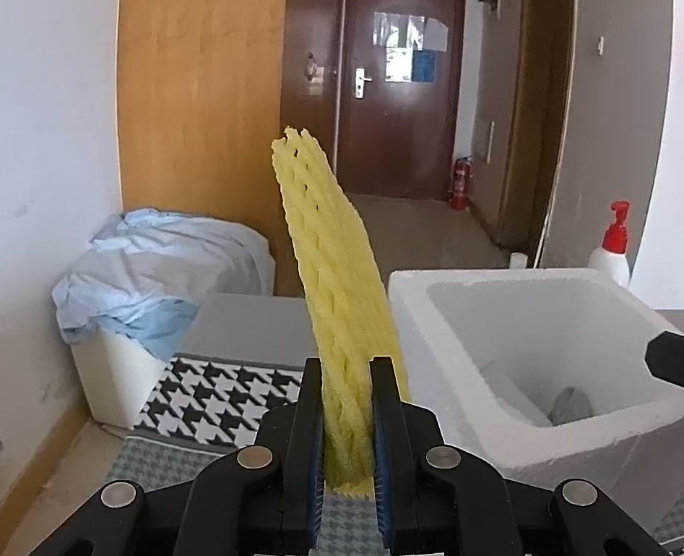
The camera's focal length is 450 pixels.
How far does the spot at pixel 214,110 lie from the point of view of this shot?
A) 1.31 meters
B) 2.33 meters
Answer:
A
Camera-to-white foam box @ 531,368 range?
A) 1.05 meters
B) 0.32 meters
C) 0.48 meters
D) 0.71 meters
Answer:
B
depth of the spot at pixel 82,127
A) 0.64 meters
B) 1.13 meters
C) 0.36 meters
D) 0.20 meters
Answer:
B
